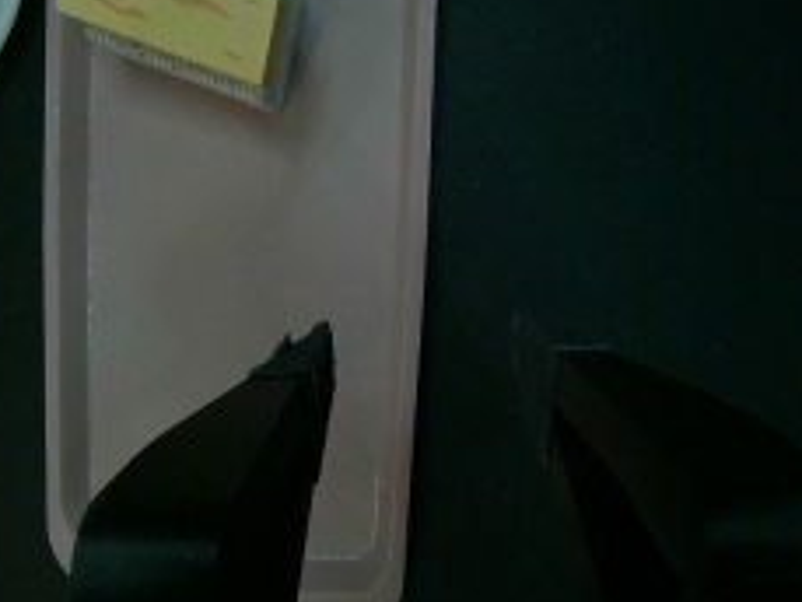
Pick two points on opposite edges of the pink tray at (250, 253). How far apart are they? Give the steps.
Real size: about 16.4 cm
Edge pixels: (43, 225), (424, 240)
Apparent size = sqrt((424 - 43)^2 + (240 - 225)^2) = 381 px
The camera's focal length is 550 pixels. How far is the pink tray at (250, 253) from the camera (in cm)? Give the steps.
Distance = focal length * real size / apparent size = 550 * 16.4 / 381 = 23.7 cm
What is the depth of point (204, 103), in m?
0.236
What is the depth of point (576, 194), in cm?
23.3
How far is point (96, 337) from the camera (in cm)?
24.2
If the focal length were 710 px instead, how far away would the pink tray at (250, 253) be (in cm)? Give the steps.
Distance = focal length * real size / apparent size = 710 * 16.4 / 381 = 30.6 cm
